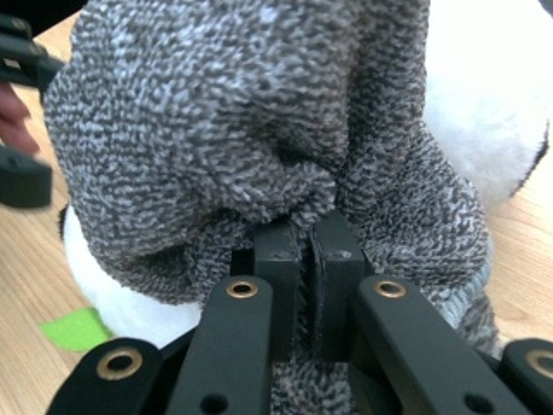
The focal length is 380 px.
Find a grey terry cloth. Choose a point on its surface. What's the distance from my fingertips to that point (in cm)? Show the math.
Where the fingertips would meet: at (291, 229), depth ≈ 11.2 cm
Grey terry cloth: at (235, 108), depth ≈ 6.8 cm
Forward = object depth - fingertip depth = 6.8 - 11.2 = -4.4 cm
Right of the fingertips ≈ -1.3 cm
Down from the fingertips ≈ -2.4 cm
Straight-line distance = √(forward² + right² + down²) = √((-4.4)² + (-1.3)² + (-2.4)²) = 5.2 cm
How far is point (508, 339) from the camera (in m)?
0.175
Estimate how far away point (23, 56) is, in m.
0.184
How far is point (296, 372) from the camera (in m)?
0.089
